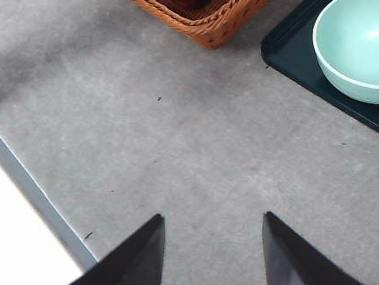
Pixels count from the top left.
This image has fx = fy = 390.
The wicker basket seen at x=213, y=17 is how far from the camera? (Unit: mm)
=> 377
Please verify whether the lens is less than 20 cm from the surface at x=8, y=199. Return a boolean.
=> False
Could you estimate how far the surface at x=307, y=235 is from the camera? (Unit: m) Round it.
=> 0.32
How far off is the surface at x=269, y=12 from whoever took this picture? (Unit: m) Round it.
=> 0.45
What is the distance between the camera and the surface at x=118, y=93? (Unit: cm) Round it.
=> 45
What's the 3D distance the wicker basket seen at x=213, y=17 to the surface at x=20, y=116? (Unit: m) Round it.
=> 0.25
